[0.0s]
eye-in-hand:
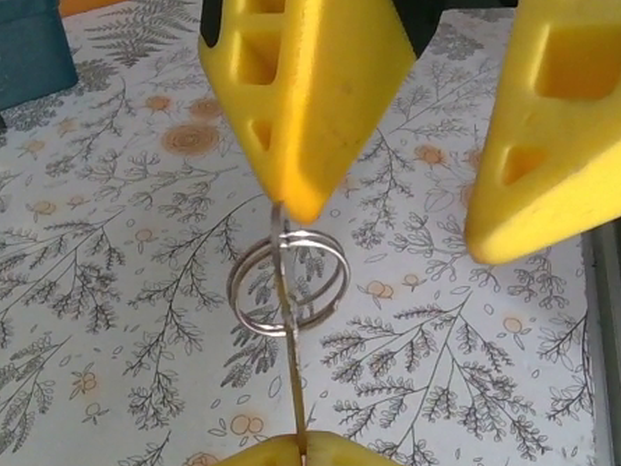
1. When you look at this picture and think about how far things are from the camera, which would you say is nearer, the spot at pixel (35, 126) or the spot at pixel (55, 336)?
The spot at pixel (55, 336) is the nearer one.
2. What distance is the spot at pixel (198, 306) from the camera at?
Close to 10.6 in.
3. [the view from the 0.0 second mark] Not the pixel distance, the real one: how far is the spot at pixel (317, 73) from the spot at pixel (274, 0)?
Roughly 0.7 in in a straight line.
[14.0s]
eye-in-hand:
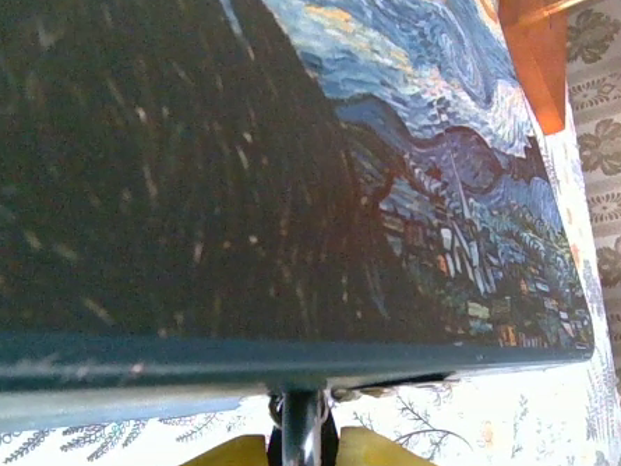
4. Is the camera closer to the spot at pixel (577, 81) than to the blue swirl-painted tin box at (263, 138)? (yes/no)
no
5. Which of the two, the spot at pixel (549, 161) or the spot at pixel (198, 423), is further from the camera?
The spot at pixel (549, 161) lies farther out.
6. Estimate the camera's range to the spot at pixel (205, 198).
It's about 2.0 in away.
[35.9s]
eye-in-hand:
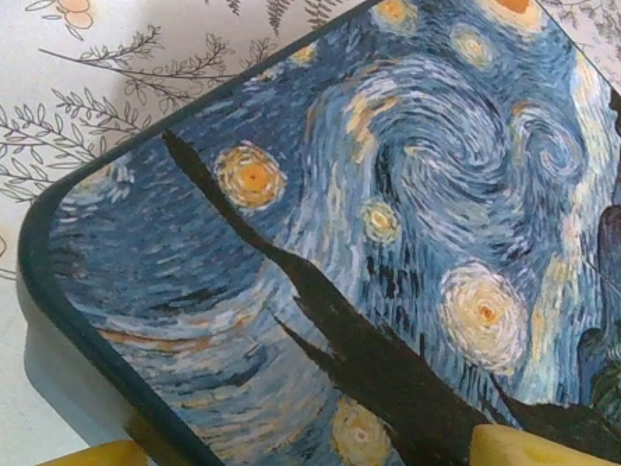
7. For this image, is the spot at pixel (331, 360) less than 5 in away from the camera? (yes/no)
yes
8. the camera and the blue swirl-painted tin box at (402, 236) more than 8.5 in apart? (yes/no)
no
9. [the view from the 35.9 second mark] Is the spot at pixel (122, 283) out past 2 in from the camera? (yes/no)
yes
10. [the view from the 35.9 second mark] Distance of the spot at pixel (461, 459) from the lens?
About 3.9 in from the camera.
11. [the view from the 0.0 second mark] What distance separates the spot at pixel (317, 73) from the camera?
About 4.1 in from the camera.
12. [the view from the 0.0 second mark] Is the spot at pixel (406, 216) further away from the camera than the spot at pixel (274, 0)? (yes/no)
yes
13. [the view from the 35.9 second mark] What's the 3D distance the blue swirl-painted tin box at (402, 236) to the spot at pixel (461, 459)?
1.8 in or so.
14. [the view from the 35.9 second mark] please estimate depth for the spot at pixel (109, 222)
It's 3.3 in away.
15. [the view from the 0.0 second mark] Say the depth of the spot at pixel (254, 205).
12.9 in or so.
